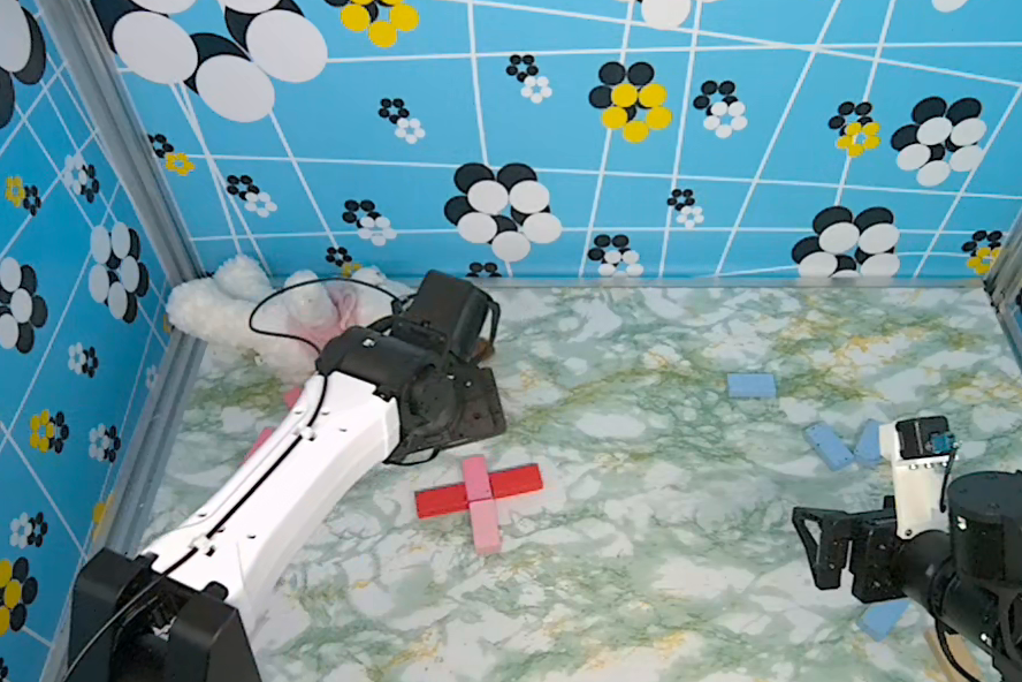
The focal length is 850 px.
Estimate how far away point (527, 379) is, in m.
1.118
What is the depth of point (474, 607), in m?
0.922
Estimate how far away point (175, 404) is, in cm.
111.9
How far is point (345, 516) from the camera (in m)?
0.997
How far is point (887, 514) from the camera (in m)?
0.672
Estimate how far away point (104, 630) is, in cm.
43.3
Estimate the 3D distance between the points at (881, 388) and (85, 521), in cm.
101.2
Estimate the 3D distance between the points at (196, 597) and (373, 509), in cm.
55.5
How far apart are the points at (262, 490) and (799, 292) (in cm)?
91.5
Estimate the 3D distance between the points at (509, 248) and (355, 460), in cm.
71.0
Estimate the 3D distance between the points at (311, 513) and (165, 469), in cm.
60.9
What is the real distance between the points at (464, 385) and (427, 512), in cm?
28.7
